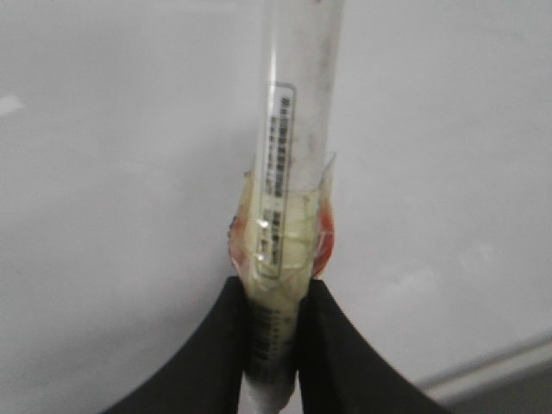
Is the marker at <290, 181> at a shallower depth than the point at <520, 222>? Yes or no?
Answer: yes
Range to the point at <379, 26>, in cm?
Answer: roughly 15.2 cm
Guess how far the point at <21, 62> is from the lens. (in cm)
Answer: roughly 14.0 cm
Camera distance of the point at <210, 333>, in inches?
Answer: roughly 3.3 in
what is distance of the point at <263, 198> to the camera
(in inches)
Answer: roughly 3.5 in
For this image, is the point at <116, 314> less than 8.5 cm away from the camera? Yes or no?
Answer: no
